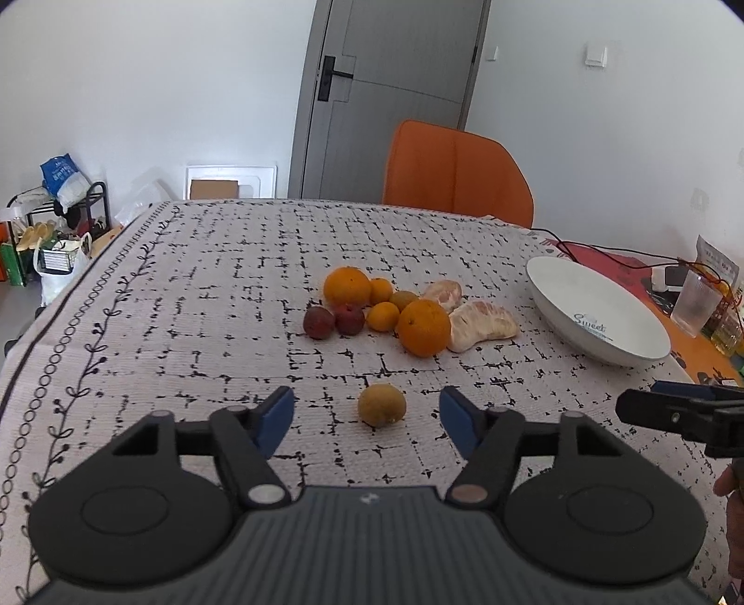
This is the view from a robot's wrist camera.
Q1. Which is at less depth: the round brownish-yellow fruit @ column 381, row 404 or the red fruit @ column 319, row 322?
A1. The round brownish-yellow fruit.

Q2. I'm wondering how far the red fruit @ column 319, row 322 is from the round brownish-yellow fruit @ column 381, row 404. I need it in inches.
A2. 3.3 in.

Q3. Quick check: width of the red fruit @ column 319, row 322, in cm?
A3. 2.3 cm.

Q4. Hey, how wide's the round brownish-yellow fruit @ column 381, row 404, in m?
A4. 0.028 m.

